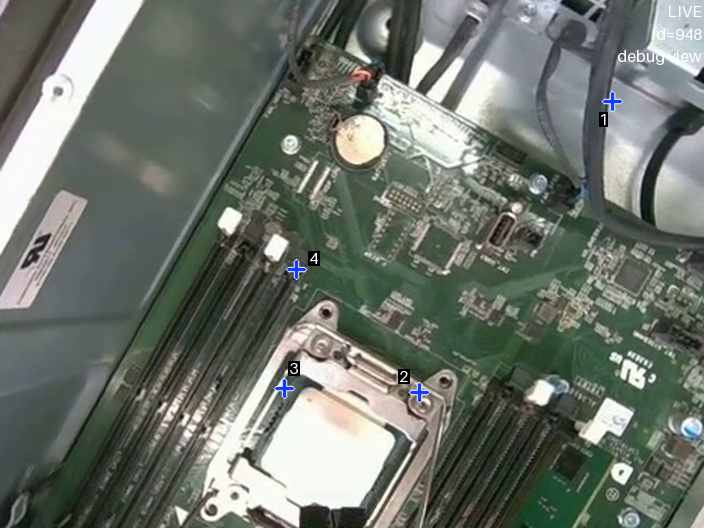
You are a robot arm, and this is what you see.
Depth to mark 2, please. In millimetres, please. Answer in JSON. {"answer_mm": 238}
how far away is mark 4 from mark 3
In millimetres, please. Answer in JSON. {"answer_mm": 49}
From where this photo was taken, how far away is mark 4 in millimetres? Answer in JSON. {"answer_mm": 229}
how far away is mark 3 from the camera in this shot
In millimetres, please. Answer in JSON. {"answer_mm": 236}
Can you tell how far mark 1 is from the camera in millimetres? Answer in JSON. {"answer_mm": 270}
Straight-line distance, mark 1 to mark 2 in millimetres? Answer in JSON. {"answer_mm": 150}
